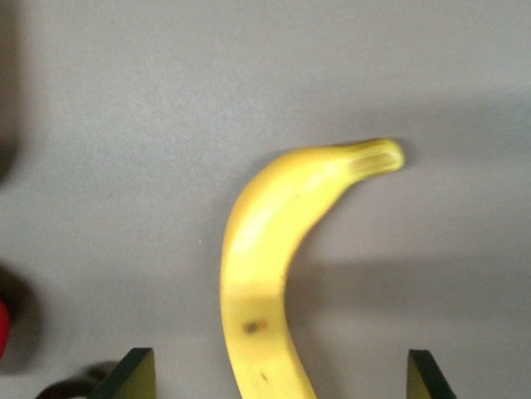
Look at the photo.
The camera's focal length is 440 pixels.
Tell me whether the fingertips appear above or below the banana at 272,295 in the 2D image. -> In the 2D image, the fingertips are below the banana at 272,295.
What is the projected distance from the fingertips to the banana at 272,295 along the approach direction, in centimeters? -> Roughly 5 centimeters ahead of the tips.
